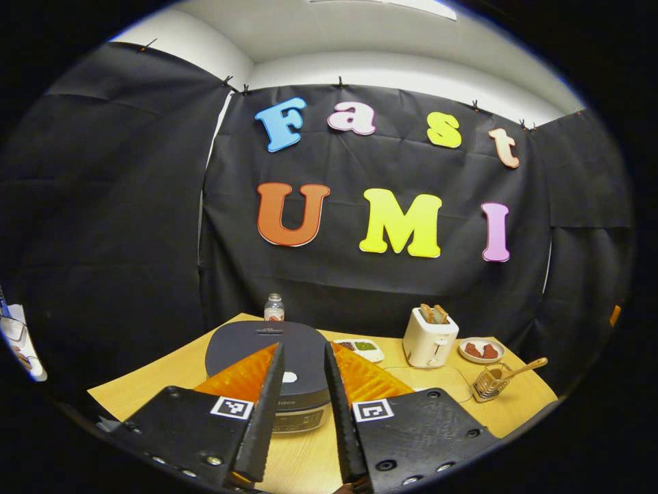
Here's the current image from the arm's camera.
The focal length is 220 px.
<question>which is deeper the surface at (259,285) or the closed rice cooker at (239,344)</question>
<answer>surface at (259,285)</answer>
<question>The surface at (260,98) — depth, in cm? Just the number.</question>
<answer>84.1</answer>
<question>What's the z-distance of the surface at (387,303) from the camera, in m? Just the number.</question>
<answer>0.802</answer>
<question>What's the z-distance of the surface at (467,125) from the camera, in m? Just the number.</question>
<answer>0.737</answer>
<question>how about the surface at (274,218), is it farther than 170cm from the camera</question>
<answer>No</answer>
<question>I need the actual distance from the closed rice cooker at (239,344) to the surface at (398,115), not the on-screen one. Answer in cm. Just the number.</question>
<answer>109.9</answer>
